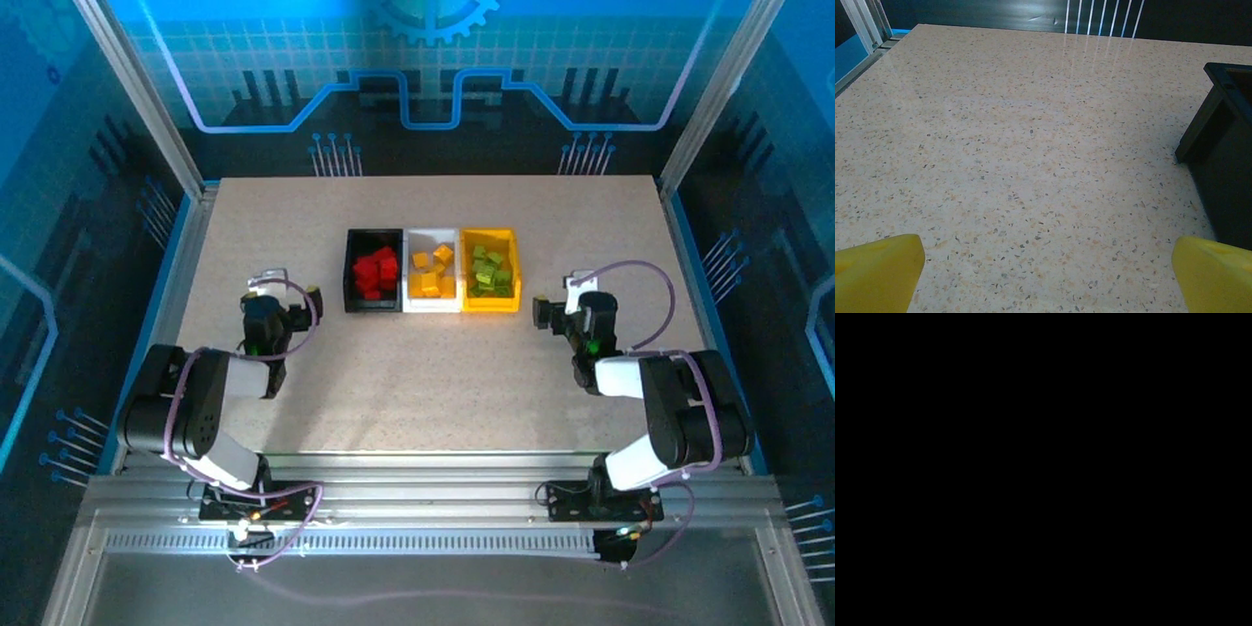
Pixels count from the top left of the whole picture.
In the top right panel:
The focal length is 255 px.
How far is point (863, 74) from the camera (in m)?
0.314
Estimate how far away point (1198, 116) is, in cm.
20.4
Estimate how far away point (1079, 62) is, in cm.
35.0
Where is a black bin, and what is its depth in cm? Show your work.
Location: (1226, 164)
Endpoints: (1213, 62), (1213, 229)
Size in the image = 229 − 62 = 167 px
Real size ≈ 12.5 cm
Depth = focal length × real size / size in the image = 255 × 12.5 / 167 = 19.1 cm
